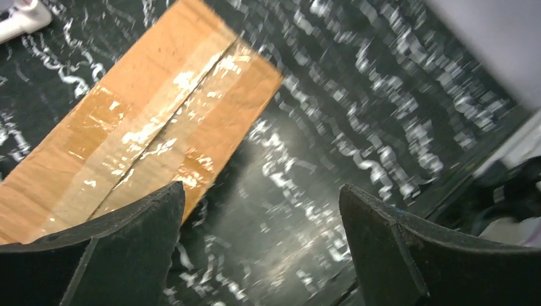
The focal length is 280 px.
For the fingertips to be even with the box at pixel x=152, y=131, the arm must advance 93 mm.
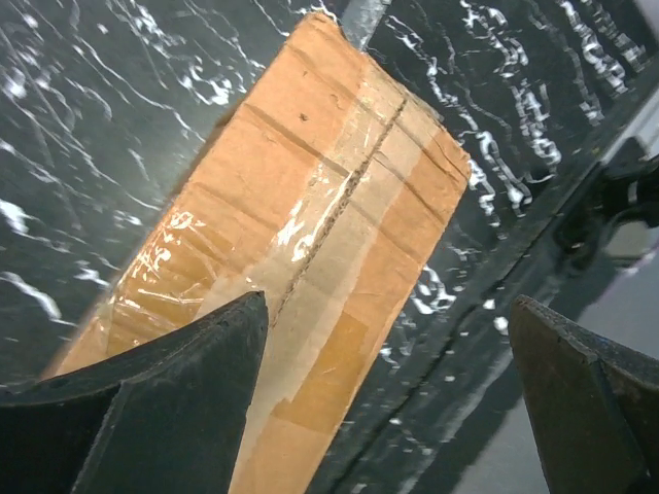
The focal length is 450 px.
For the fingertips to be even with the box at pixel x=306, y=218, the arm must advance 71 mm.
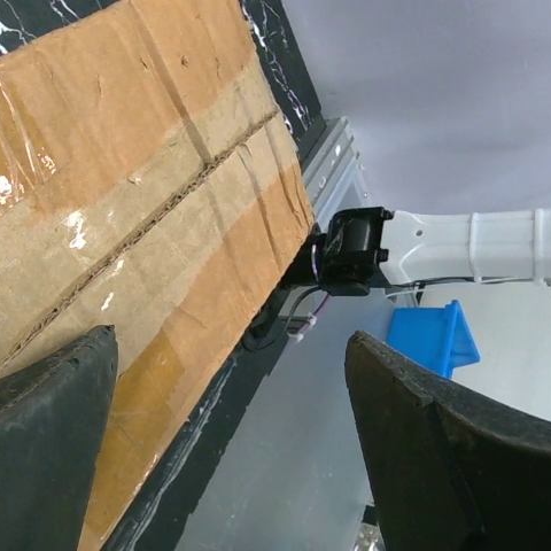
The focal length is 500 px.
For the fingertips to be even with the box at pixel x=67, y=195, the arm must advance 28 mm.
